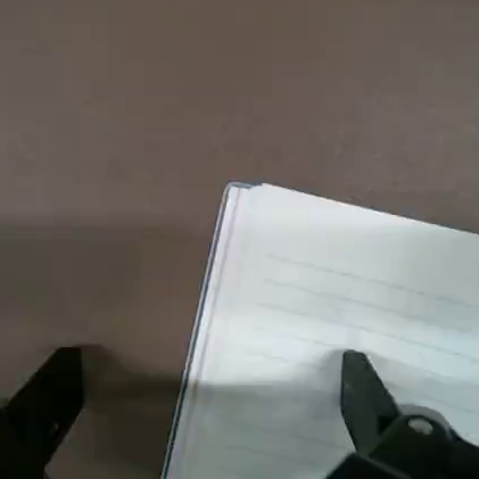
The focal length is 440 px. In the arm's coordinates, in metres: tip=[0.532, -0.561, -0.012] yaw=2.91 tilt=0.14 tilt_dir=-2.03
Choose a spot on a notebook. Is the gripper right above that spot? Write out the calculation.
Notebook: pixel (475, 325)
Spot straight below the gripper: (214, 355)
Offset right in the picture ≈ 0.084 m
Offset up in the picture ≈ 0.014 m
Picture right, in the arm's axes = (cos(yaw), sin(yaw)) = (cos(2.91), sin(2.91)) = (-0.973, 0.230)
Picture up, in the arm's axes = (-sin(yaw), cos(yaw)) = (-0.230, -0.973)
Move = offset right * picture right + offset up * picture up = 0.084 * (-0.973, 0.230) + 0.014 * (-0.230, -0.973) = (-0.085, 0.006) m
Goal = tip + move = (0.532, -0.561) + (-0.085, 0.006) = (0.447, -0.555) m
Distance to move = sqrt((-0.085)^2 + 0.006^2) = 0.085 m
Lined up (within 0.02 m)? 0.085 >= 0.02, so no
